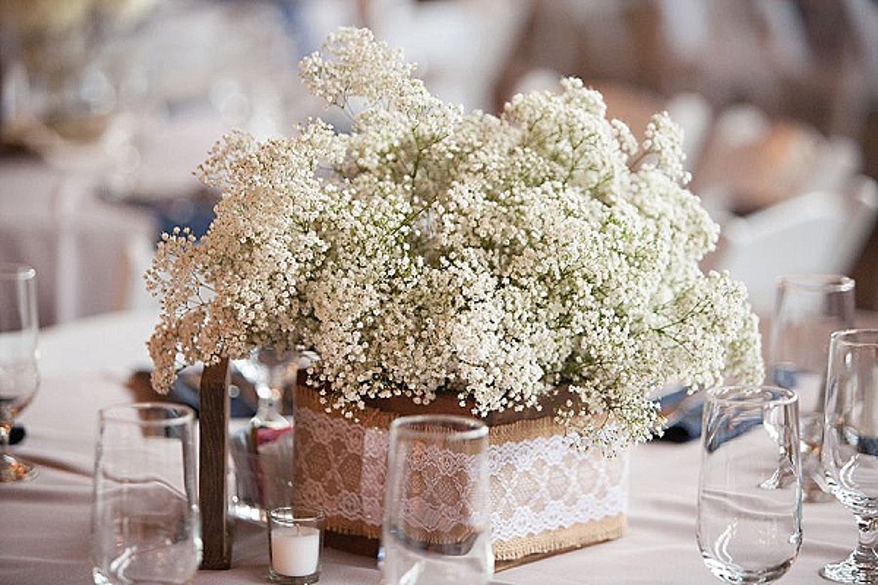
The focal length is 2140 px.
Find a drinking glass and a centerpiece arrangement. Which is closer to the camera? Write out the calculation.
Drinking glass: pixel (809, 357), depth ≈ 175.9 cm
Centerpiece arrangement: pixel (460, 256), depth ≈ 145.3 cm
Comparison: 145.3 < 175.9
Closer to the camera: centerpiece arrangement
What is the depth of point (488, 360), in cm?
139.7
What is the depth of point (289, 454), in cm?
158.0
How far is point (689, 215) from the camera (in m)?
1.562
